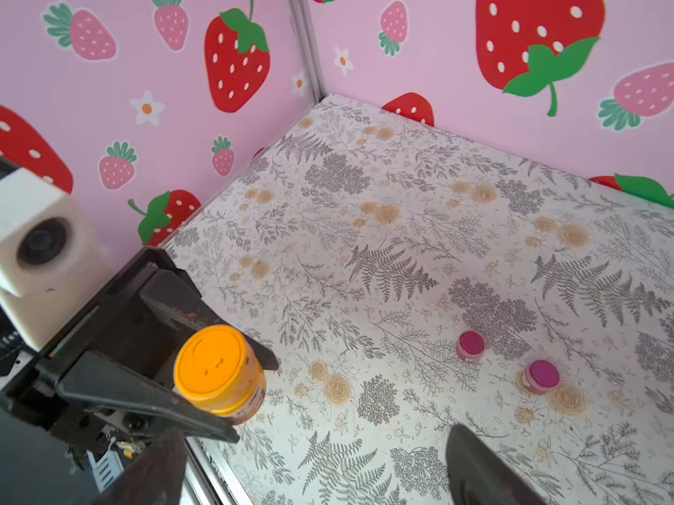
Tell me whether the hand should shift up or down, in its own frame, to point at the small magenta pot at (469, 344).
Move the gripper down.
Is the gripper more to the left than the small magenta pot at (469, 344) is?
yes
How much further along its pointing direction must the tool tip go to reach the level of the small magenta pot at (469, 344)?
The small magenta pot at (469, 344): 10.8 in.
